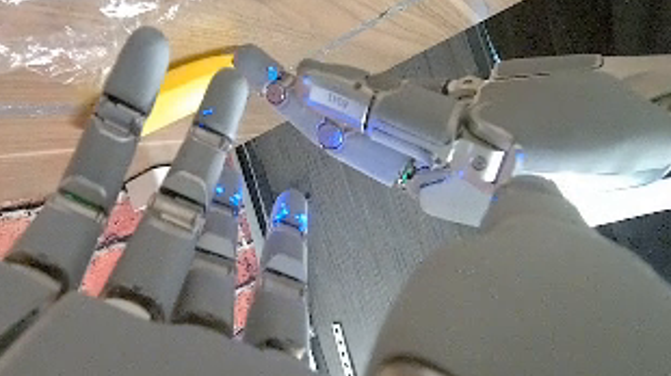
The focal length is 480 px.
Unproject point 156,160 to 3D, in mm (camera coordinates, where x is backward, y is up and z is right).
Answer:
(-658, 36, -258)

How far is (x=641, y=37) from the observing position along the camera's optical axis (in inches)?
49.07

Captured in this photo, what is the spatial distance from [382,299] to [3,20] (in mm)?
1895

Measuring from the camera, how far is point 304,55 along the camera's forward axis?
1.540 feet

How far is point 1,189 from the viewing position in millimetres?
468

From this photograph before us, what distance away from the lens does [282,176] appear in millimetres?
2119

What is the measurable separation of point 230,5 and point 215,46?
0.190 feet

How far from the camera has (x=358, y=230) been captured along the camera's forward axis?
2011 mm

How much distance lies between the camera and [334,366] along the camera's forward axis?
2132 millimetres

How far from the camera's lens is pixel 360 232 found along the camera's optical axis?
2.01 m

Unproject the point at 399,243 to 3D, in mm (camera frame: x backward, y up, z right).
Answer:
(-1949, -204, 231)

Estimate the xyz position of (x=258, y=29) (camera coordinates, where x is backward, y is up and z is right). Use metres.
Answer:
(-0.361, 0.110, -0.060)

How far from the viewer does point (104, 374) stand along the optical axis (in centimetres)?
5.8

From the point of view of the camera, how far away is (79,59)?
0.926 feet

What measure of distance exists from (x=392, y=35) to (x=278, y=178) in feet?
5.36

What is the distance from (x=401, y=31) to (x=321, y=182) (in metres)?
1.53
